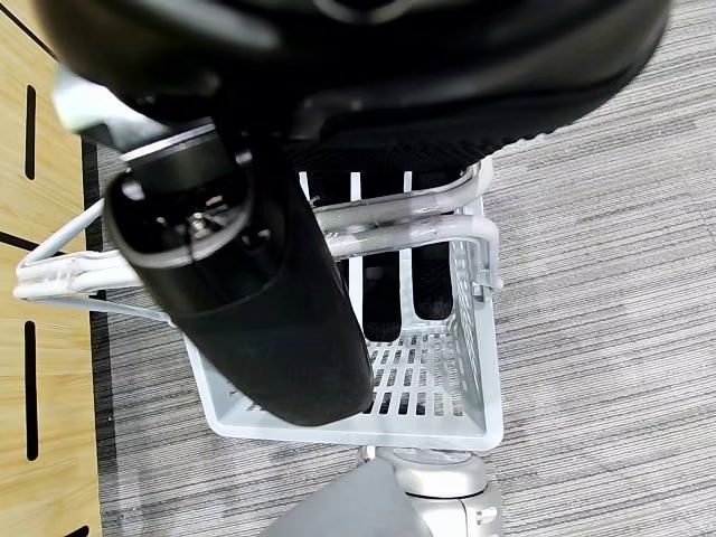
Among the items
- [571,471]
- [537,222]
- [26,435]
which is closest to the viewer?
[26,435]

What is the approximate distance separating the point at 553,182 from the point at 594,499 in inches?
21.22

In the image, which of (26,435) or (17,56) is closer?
(26,435)

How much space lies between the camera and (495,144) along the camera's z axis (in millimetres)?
67

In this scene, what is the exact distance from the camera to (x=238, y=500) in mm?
587

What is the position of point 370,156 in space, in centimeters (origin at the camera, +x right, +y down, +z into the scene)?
(0.3, -2.6, 7.2)

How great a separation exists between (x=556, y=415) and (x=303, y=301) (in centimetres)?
63.9

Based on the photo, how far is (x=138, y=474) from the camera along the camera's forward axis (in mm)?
613

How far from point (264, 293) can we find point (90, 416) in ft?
2.29

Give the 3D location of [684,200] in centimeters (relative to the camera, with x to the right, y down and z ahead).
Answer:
(58.7, -13.8, 59.6)

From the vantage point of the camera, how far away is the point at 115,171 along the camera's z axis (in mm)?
736

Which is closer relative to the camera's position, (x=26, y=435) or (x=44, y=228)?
(x=26, y=435)

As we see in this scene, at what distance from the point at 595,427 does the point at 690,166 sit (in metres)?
0.50

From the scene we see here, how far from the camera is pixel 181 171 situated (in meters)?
0.05

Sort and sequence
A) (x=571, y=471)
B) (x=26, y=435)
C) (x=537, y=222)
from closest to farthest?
(x=26, y=435), (x=571, y=471), (x=537, y=222)

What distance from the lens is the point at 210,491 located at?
0.59 m

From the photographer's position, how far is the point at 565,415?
0.55 meters

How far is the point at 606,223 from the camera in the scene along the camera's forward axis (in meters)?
0.61

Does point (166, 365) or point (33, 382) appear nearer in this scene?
point (33, 382)

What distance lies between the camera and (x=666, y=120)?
630 mm

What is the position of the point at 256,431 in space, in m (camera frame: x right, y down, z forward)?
(-0.086, 0.133, 0.291)

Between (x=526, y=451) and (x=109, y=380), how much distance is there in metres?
0.77

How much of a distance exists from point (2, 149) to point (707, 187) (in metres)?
1.19
